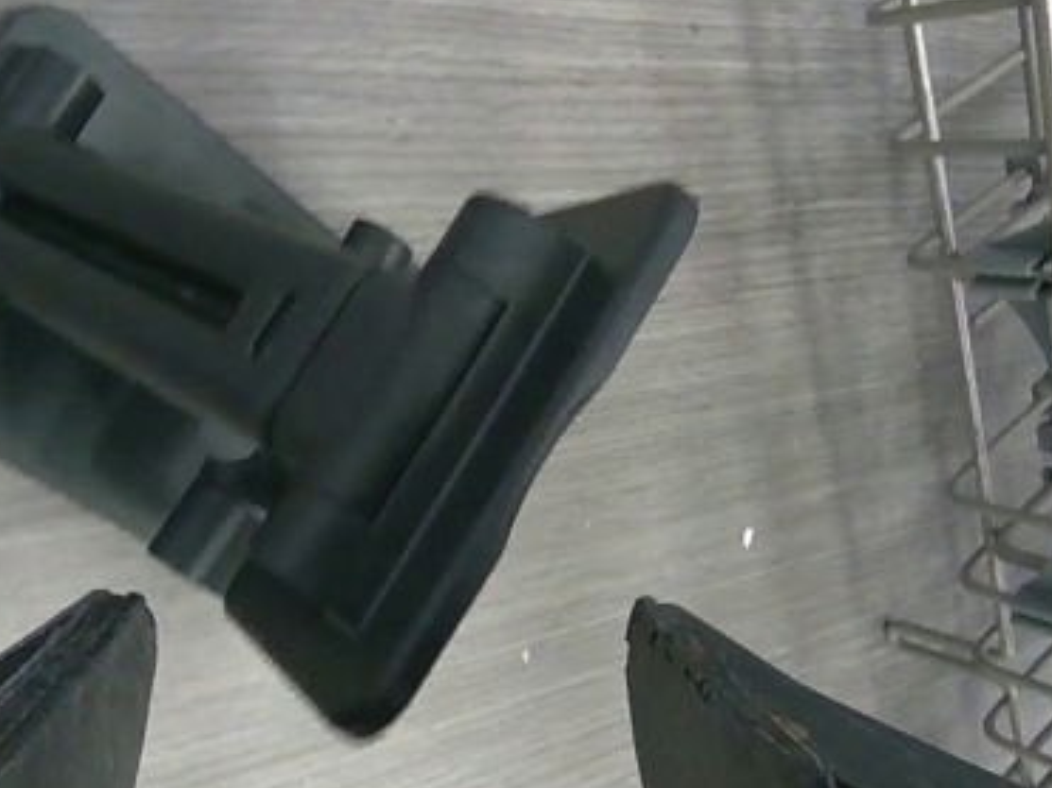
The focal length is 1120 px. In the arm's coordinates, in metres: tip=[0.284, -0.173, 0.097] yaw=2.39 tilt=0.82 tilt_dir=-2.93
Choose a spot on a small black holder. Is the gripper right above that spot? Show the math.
Small black holder: pixel (316, 418)
Going straight down, the gripper lands at: (246, 545)
Gap right in the image ≈ -0.017 m (measured parallel to the ground, though from here the point appears right of the landing spot)
Gap up in the image ≈ 0.032 m
Image right, in the arm's axes = (cos(yaw), sin(yaw)) = (cos(2.39), sin(2.39)) = (-0.731, 0.683)
Image up, in the arm's axes = (-sin(yaw), cos(yaw)) = (-0.683, -0.731)
Move = gap right × image right + gap up × image up = -0.017 × (-0.731, 0.683) + 0.032 × (-0.683, -0.731) = (-0.009, -0.035) m
Target = tip + move = (0.284, -0.173) + (-0.009, -0.035) = (0.275, -0.208) m
Distance to move = √((-0.009)² + (-0.035)²) = 0.036 m
Lined up (within 0.02 m)? 0.036 ≥ 0.02, so no
